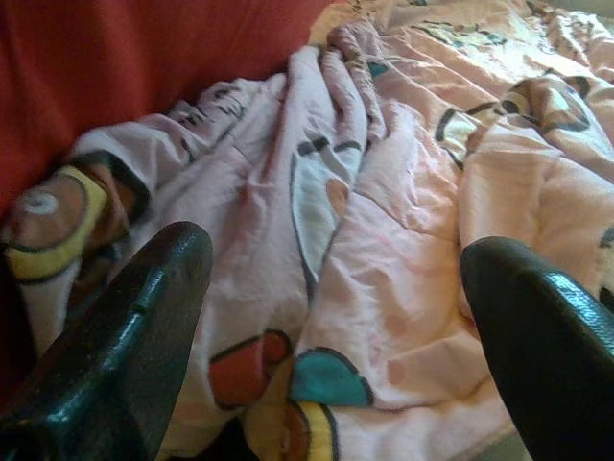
Between point (221, 303) and point (489, 221), the one that comes first in depth is point (221, 303).
The z-distance from the camera to point (425, 70) is 0.613 m.
From the lens, point (342, 393) is about 0.211 m away.
In terms of distance to the camera, between point (457, 359) and point (503, 157) the larger belongs to point (503, 157).
Point (479, 242) sits 0.096 m from the camera.
Measured in 3D, the distance from point (479, 242) to point (342, 393) is 0.146 m.
The estimated distance from point (503, 157) to point (489, 221) is 0.060 m.
